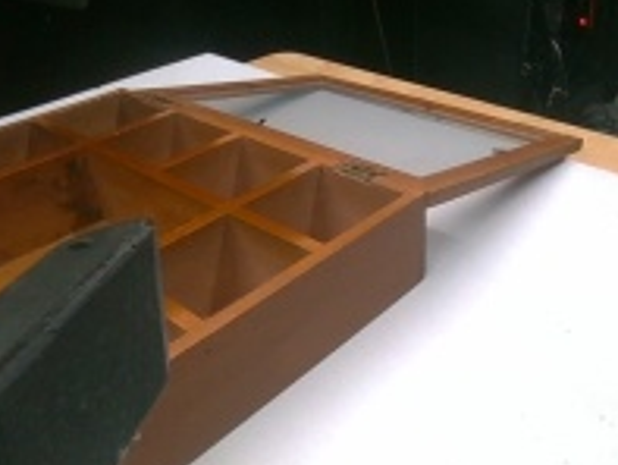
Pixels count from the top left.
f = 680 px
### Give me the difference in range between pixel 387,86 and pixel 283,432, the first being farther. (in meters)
Approx. 0.381 m.

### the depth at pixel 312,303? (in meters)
Approx. 0.285 m.

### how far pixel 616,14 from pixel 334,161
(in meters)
Approx. 2.019 m.

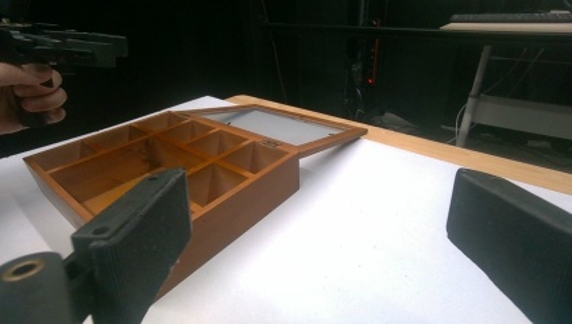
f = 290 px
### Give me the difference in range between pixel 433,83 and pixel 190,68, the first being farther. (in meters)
Approx. 0.384 m.

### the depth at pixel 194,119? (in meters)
Approx. 0.434 m.

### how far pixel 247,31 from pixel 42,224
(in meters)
Approx. 1.385 m.

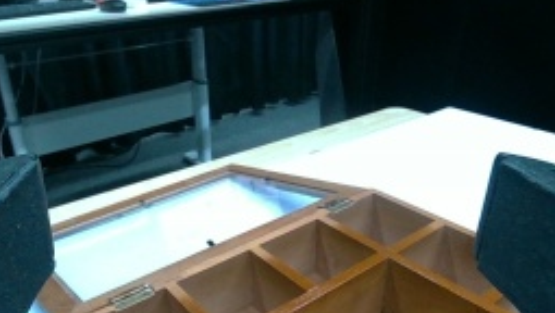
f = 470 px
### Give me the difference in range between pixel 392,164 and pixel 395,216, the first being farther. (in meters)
Approx. 0.194 m.

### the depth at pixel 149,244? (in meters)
Approx. 0.395 m.

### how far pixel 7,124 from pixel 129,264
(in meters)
Approx. 1.466 m.

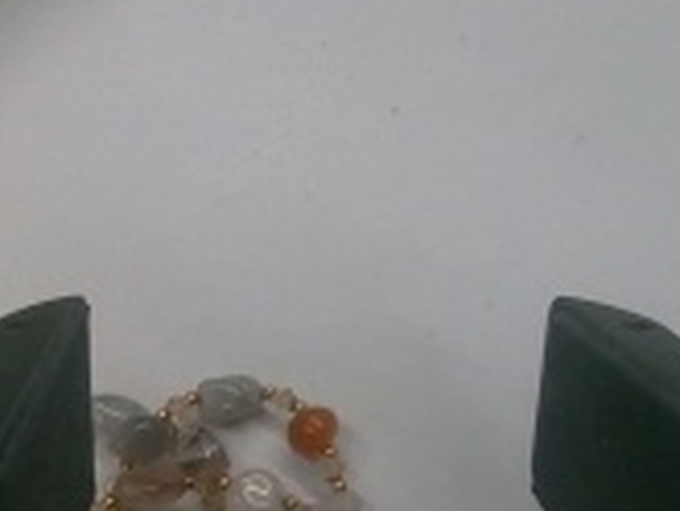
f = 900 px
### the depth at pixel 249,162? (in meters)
Approx. 0.184 m.

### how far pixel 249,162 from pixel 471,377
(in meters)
Approx. 0.063 m.

